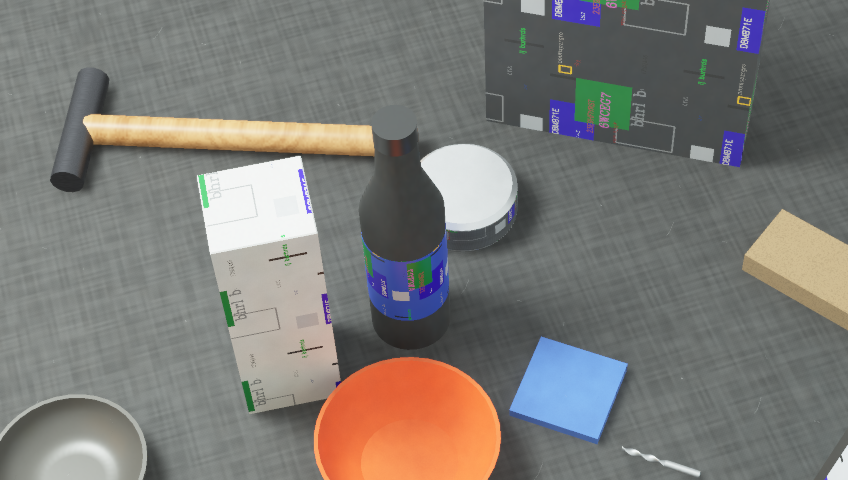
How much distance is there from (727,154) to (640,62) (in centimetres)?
11.7

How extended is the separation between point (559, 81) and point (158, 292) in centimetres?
35.2

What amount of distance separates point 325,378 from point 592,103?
0.314m

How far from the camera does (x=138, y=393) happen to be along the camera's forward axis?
131.4cm

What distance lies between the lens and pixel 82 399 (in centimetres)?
127.9

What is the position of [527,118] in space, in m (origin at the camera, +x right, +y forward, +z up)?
(0.084, 1.434, 0.098)

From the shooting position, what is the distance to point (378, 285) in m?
1.270

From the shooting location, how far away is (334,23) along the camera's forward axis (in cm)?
152.2

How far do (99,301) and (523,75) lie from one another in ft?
1.227

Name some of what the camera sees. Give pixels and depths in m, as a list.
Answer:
- hammer (184, 133): 1.428 m
- tile (568, 390): 1.290 m

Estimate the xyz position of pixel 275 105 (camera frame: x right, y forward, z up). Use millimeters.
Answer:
(-123, 1471, 112)

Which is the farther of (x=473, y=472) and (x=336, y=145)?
(x=336, y=145)

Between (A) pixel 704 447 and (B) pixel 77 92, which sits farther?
(B) pixel 77 92

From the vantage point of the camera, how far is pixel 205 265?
54.30 inches

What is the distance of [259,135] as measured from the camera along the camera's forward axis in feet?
4.669

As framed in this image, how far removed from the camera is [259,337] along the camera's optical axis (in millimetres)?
1221

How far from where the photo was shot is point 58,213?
141.5cm
